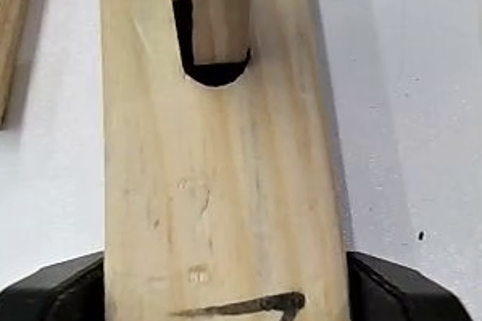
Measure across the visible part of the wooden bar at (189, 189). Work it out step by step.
Real size: about 4.0 cm
Edges: (107, 190), (332, 188)
Size in pixels = sqrt((332 - 107)^2 + (190 - 188)^2) = 225 px
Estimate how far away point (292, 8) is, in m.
0.094
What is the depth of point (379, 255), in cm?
10.2
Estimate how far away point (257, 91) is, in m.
0.090
